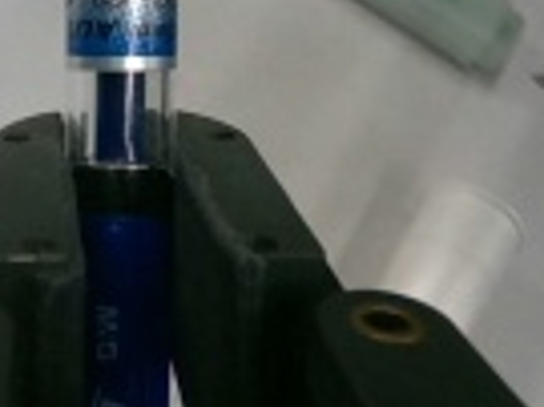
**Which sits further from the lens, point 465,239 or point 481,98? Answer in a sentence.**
Given point 481,98 and point 465,239, the farther one from the lens is point 481,98.

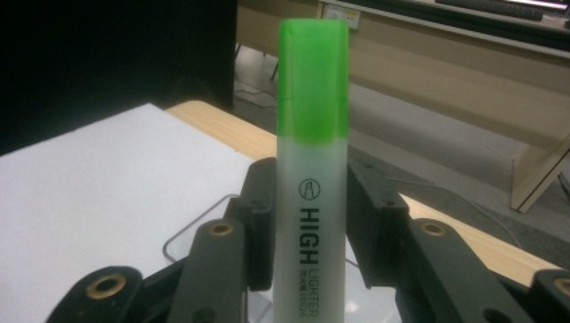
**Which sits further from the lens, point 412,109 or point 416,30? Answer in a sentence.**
Given point 416,30 and point 412,109, the farther one from the lens is point 412,109.

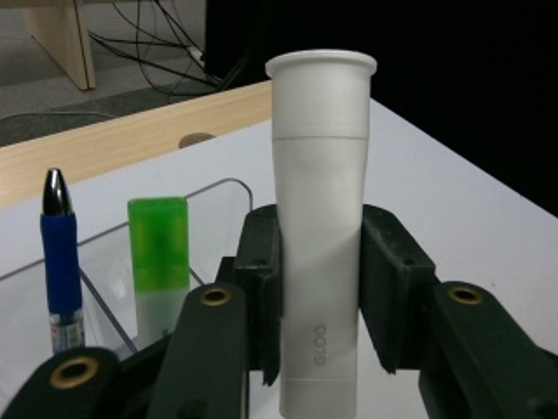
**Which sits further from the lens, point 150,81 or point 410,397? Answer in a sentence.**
Given point 410,397 and point 150,81, the farther one from the lens is point 150,81.

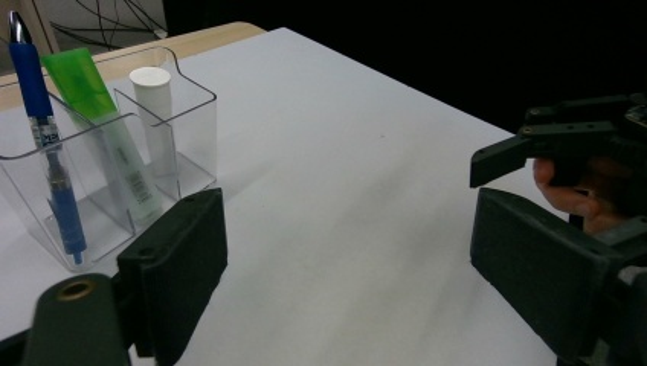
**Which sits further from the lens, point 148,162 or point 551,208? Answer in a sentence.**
Given point 551,208 and point 148,162, the farther one from the lens is point 551,208.

